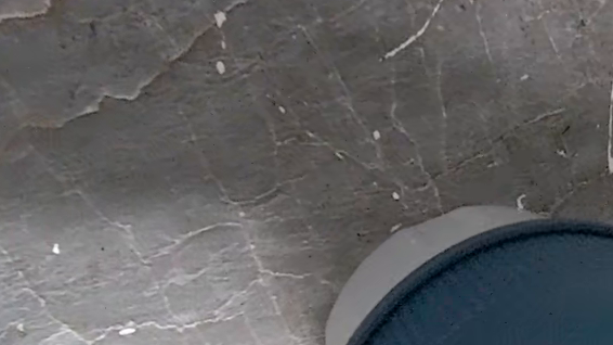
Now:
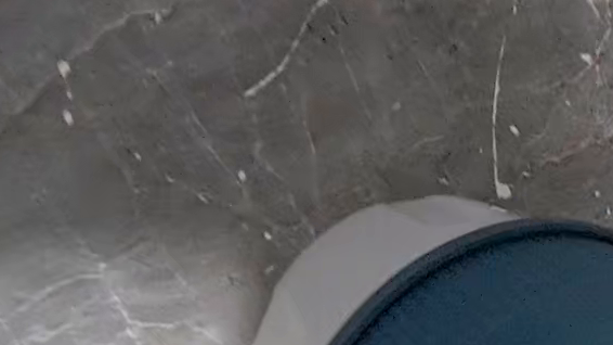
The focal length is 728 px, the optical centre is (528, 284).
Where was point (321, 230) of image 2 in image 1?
[445, 193]
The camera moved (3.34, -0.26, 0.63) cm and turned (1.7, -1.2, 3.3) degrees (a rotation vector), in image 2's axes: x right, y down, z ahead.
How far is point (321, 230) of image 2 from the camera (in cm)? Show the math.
In image 1: (445, 193)
Lens distortion: small, but non-square pixels can throw off triangulation
Depth by eye ≈ 18.2 cm
